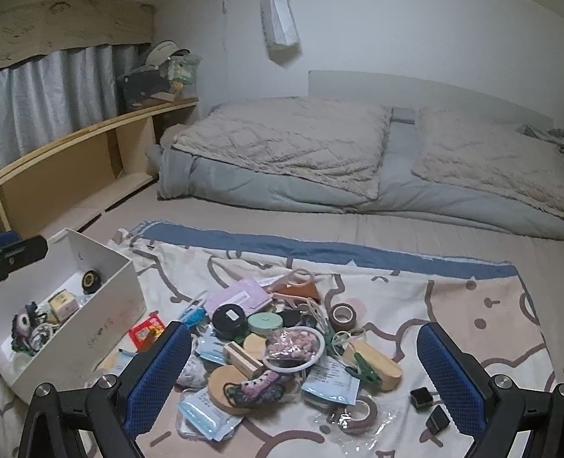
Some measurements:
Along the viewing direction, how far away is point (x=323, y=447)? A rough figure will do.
226 mm

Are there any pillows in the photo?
Yes, there are pillows towards the back of the bed.

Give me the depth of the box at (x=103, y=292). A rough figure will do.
337 mm

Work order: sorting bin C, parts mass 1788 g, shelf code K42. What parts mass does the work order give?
1788 g

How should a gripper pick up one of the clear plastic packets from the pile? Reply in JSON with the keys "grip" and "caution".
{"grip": "pinch a free edge gently and lift slowly", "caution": "the plastic may slip or tear, and nearby items may shift"}

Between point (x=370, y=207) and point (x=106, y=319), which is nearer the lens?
point (x=106, y=319)

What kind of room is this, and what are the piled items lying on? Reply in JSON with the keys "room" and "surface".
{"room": "bedroom", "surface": "a pale patterned blanket with a blue edge"}

